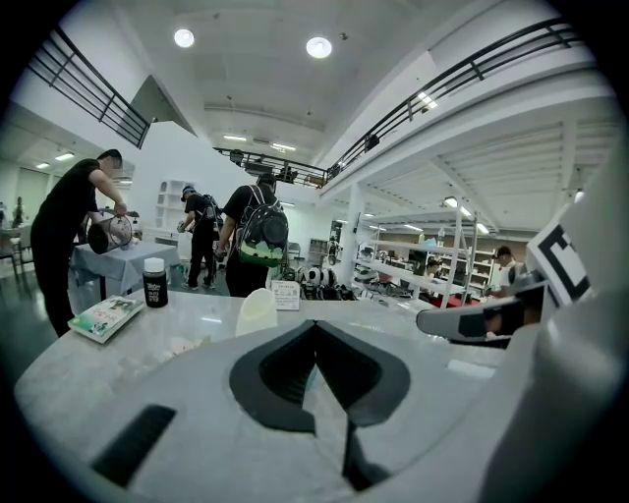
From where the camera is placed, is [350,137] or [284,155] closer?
[350,137]

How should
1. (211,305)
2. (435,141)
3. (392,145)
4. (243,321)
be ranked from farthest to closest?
(392,145) → (435,141) → (211,305) → (243,321)

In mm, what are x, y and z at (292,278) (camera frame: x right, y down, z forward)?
(-442, 617, 2870)

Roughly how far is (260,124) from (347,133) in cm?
364.7

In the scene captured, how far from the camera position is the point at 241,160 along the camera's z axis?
14.374ft

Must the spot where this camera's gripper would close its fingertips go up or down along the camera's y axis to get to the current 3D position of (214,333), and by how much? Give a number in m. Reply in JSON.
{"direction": "down", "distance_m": 0.191}

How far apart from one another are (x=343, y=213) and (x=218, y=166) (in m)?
4.567

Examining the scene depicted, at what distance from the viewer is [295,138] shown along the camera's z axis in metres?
5.856

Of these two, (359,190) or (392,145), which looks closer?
(392,145)

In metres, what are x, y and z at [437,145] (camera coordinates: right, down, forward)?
(1.508, -1.246, 1.292)

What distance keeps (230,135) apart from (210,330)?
8.184 m

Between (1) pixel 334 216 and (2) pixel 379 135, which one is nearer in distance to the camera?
(2) pixel 379 135

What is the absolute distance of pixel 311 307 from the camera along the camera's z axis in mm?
639

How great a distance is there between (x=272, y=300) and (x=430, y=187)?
405.2cm

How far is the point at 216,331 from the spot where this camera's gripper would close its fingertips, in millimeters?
420

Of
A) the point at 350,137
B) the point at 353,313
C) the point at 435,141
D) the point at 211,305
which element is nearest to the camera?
the point at 211,305

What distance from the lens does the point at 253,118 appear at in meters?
4.608

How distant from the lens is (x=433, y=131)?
1.245 metres

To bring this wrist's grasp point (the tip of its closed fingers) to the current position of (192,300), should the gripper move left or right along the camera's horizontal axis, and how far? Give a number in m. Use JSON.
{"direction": "left", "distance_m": 0.484}

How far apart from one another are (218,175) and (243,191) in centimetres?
272.6

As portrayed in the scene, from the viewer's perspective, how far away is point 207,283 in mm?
2164

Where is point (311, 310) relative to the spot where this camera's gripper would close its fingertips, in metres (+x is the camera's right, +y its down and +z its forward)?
(-0.024, 0.218, 0.492)

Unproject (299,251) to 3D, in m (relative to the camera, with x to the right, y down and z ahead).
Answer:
(-0.583, 0.177, 5.538)

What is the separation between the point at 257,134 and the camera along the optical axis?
5555 millimetres

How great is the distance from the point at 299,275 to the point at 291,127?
20.055 feet

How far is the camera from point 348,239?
3.078m

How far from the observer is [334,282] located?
3.158 meters
